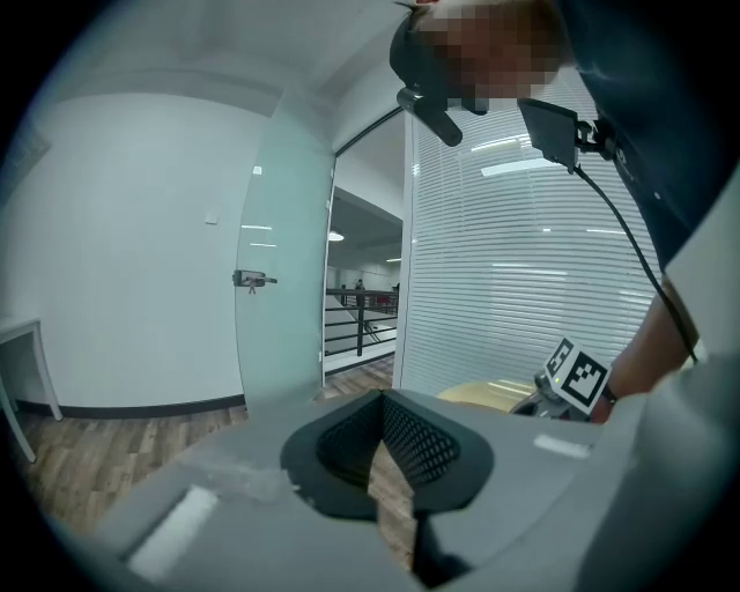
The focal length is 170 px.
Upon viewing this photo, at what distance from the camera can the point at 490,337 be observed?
0.607 m

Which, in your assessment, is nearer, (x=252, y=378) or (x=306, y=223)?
(x=252, y=378)

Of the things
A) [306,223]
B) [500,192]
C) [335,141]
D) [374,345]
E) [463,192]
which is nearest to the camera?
[500,192]

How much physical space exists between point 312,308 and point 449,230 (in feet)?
3.595

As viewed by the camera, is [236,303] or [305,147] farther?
[305,147]

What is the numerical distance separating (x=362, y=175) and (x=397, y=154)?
749mm

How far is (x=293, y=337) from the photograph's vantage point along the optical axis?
3.555ft

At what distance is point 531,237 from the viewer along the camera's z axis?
1.634ft

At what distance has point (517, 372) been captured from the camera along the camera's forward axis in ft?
1.723

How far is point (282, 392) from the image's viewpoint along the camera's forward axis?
95.5 cm

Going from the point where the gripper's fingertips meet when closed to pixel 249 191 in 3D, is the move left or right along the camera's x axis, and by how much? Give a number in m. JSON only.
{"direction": "left", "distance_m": 0.568}

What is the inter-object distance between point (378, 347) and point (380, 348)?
4.9cm

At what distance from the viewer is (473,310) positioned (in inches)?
25.92

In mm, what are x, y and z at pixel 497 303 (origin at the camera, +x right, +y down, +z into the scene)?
(481, 23, 593)

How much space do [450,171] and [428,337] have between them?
32.04 inches

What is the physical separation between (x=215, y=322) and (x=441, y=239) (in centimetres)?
151.5

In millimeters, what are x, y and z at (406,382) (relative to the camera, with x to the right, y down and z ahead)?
(174, 448, 861)

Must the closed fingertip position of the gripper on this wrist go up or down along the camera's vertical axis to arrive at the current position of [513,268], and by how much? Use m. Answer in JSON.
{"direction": "up", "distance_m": 0.162}

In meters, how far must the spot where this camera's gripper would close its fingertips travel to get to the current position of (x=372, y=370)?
2.110

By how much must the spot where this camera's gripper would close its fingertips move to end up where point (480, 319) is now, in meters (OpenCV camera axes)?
(0.424, 0.036, 0.529)

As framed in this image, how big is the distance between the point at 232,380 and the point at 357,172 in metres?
2.526

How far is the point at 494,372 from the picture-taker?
587mm

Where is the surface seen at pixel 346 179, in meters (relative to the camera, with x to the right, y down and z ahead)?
(-0.317, -1.380, 1.805)

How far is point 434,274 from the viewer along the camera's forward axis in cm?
78.0

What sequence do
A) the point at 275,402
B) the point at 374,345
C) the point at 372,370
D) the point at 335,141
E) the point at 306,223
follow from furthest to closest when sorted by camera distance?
the point at 374,345, the point at 372,370, the point at 335,141, the point at 306,223, the point at 275,402

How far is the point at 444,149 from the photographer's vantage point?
709mm

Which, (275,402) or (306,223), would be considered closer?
(275,402)
